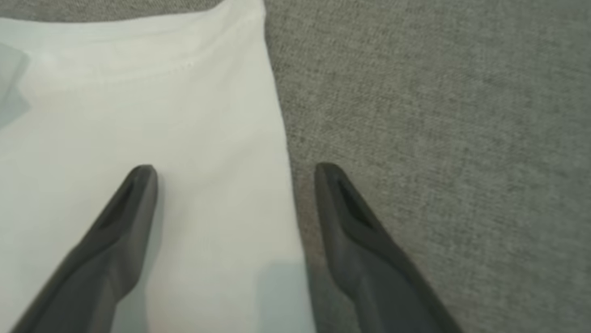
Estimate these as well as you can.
Measured from the camera, the farther of the white sleeve at pixel x=67, y=120 and the surface at x=109, y=260 is the white sleeve at pixel x=67, y=120.
The z-distance from the camera to the surface at x=334, y=282 is 9.2 cm.
The z-distance from the camera to the surface at x=393, y=261 is 7.9 cm.
Relative to the camera, the surface at x=59, y=61 sits at a depth of 10.7 cm.
Seen from the camera, of the surface at x=300, y=55 and the surface at x=342, y=236 the further one is the surface at x=300, y=55.
The photo places the surface at x=477, y=300 at a depth of 10.0 cm.
